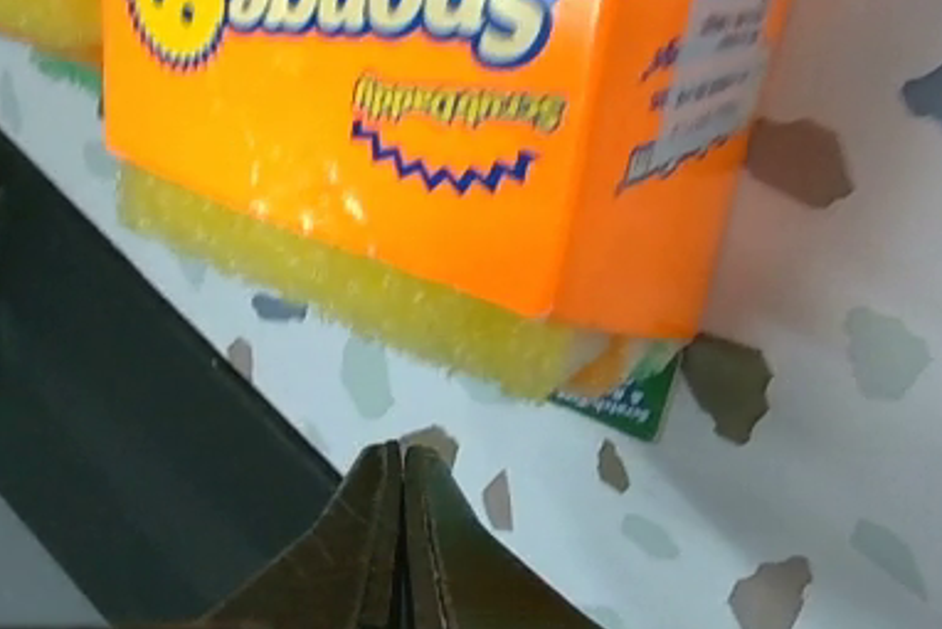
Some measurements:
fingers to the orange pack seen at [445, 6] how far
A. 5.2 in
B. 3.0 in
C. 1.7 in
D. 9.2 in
B.
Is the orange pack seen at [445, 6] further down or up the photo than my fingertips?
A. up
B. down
A.
